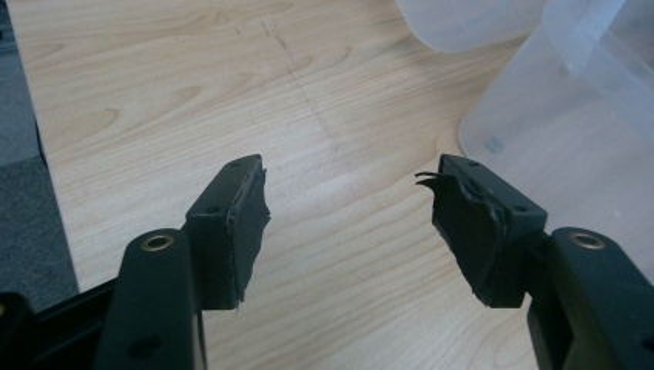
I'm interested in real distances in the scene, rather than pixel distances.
distance from the point at x=451, y=204 to the point at x=568, y=181 is roughly 111 mm
Comparing how far the point at x=292, y=139 and the point at x=568, y=181 are from the camera, the farther is the point at x=292, y=139.
Looking through the camera, the point at x=432, y=36 is about 231 mm away.
